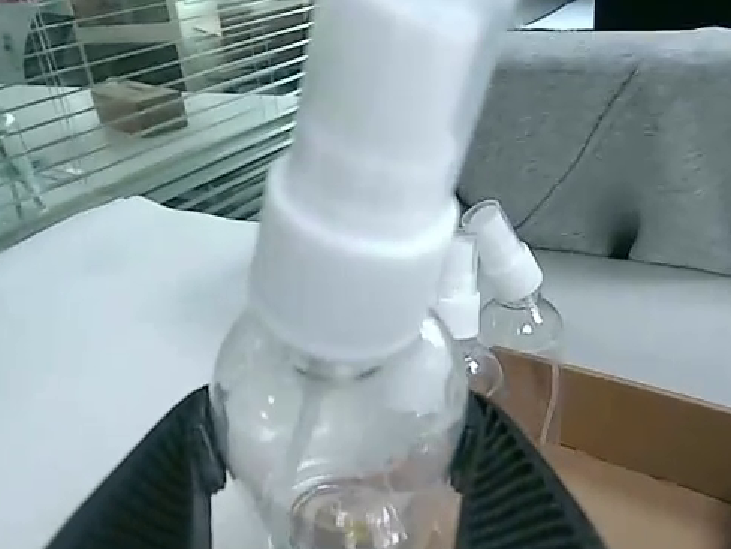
Q1. Is it the point at (639, 386) or the point at (48, 35) that's closer to the camera?
(1) the point at (48, 35)
(2) the point at (639, 386)
A1. 2

Q2. What's the distance to the point at (534, 57) from the camera position?
(1) 5.7 inches
(2) 16.2 inches
(3) 11.5 inches
(4) 8.1 inches
A2. 2

Q3. Does the point at (12, 14) lie beyond 50 inches of the camera?
(1) Yes
(2) No
A3. 2

Q4. From this vantage point, how far off is the point at (51, 277)?
(1) 11.0 inches
(2) 48.1 inches
(3) 23.0 inches
A4. 3

Q5. Which lies at a shorter distance from the camera: the point at (319, 536) or the point at (547, 332)?
(1) the point at (547, 332)
(2) the point at (319, 536)
A5. 2

